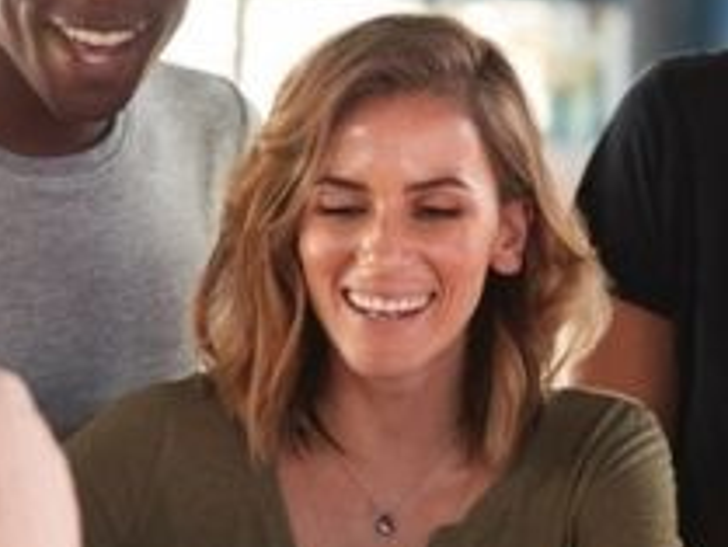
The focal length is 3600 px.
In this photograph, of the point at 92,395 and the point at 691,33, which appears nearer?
the point at 92,395

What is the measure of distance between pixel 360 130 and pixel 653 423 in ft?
1.24

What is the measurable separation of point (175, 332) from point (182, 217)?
114mm

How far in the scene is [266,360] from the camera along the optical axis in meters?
3.27

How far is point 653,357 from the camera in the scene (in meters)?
3.59

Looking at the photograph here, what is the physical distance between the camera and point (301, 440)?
3.28m

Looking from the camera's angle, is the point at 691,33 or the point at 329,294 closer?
the point at 329,294

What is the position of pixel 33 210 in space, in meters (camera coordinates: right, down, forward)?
(-0.31, -0.06, 3.38)

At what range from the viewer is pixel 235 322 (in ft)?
10.8

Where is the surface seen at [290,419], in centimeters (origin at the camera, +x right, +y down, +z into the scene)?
(-7, 13, 328)

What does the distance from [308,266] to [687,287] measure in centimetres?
51

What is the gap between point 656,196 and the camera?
357 cm

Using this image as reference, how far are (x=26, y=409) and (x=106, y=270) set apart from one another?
72.0 inches

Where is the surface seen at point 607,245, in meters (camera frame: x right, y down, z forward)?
(0.24, -0.03, 3.61)

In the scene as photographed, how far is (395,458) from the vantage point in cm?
326

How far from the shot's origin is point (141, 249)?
349cm

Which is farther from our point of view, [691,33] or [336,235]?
[691,33]

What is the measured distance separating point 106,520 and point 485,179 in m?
0.46

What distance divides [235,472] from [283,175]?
27cm

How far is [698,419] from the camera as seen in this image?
11.6 feet

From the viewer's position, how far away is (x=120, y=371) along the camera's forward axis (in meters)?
3.50
